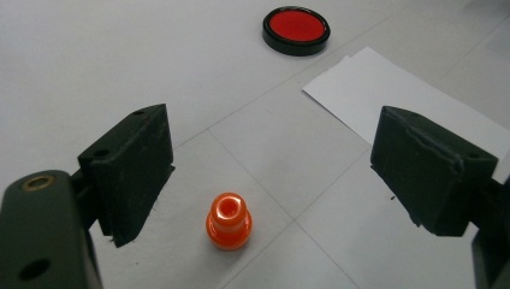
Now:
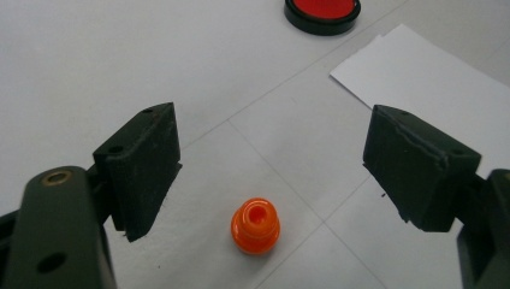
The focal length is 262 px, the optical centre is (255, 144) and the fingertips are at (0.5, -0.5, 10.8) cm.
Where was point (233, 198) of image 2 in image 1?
[210, 199]
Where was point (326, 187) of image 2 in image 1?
[297, 188]
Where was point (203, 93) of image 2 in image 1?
[186, 105]
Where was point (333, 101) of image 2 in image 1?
[305, 113]
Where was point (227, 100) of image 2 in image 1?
[208, 111]
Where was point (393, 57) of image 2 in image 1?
[360, 75]
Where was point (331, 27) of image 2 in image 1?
[303, 48]
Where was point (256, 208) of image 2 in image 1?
[227, 200]
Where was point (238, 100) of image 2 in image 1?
[218, 112]
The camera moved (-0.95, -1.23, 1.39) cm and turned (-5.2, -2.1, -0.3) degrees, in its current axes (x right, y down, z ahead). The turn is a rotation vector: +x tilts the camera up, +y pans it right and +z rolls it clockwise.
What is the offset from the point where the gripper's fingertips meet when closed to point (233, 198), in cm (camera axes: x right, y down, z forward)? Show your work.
In image 1: (210, 199)
Lens distortion: small
With the camera's turn undone = (210, 199) rotated by (5.2, 2.1, 0.3) degrees = (220, 174)
Disparity in y = 174 - 198 = -24 px
Pixels from centre = 174 - 144 = 30 px
Depth = (focal length * move down - pixels from centre * move ahead) / disparity = (262 * (-1.23) - 30 * 1.39) / (-24) = (-322.26 - 41.7) / (-24) = -363.96 / (-24) = 15.2 cm
Right of the camera = (x - centre x) * depth / focal length = (233 - 255) * 15.2 / 262 = -1.3 cm
Down from the camera = (y - centre y) * depth / focal length = (198 - 144) * 15.2 / 262 = 3.1 cm
From the fingertips = (right, down, depth) - fingertips = (-1.3, 3.1, 15.2) - (0.5, -0.5, 10.8) = (-1.8, 3.6, 4.4) cm
Would the fingertips close on that exact spot? no
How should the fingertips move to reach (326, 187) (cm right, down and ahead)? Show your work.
In image 1: (297, 188)
Lens distortion: small
With the camera's turn undone = (297, 188) rotated by (5.2, 2.1, 0.3) degrees = (306, 164)
Disparity in y = 164 - 187 = -23 px
Pixels from centre = 164 - 144 = 20 px
Depth = (focal length * move down - pixels from centre * move ahead) / disparity = (262 * (-1.23) - 20 * 1.39) / (-23) = (-322.26 - 27.8) / (-23) = -350.06 / (-23) = 15.2 cm
Right of the camera = (x - centre x) * depth / focal length = (326 - 255) * 15.2 / 262 = 4.1 cm
Down from the camera = (y - centre y) * depth / focal length = (187 - 144) * 15.2 / 262 = 2.5 cm
From the fingertips = (right, down, depth) - fingertips = (4.1, 2.5, 15.2) - (0.5, -0.5, 10.8) = (3.6, 3.0, 4.4) cm
Would the fingertips close on that exact spot? no
